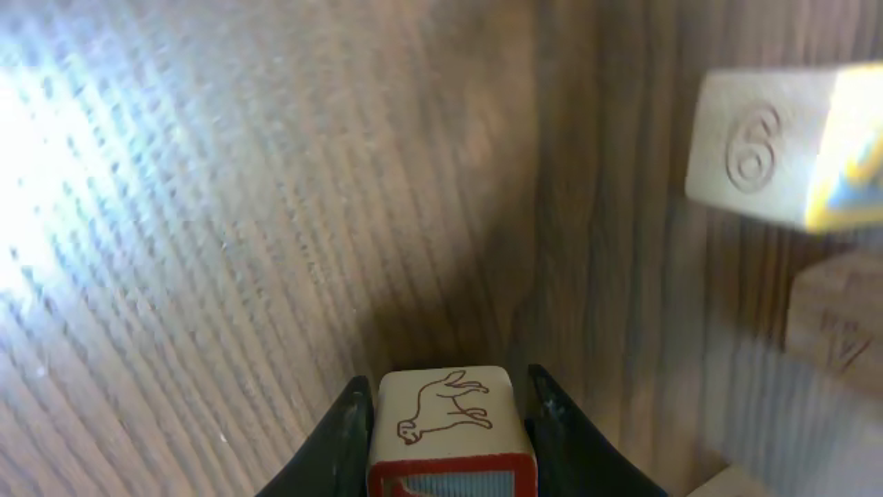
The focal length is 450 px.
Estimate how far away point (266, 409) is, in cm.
9.7
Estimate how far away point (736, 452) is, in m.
0.155
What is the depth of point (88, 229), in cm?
7.7
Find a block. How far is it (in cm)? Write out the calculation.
Location: (451, 449)
Endpoints: (374, 431), (524, 431)
Size in the image = 524 - 374 = 150 px
Physical size ≈ 2.6 cm
Distance from the camera = focal length * physical size / size in the image = 450 * 2.6 / 150 = 7.8 cm
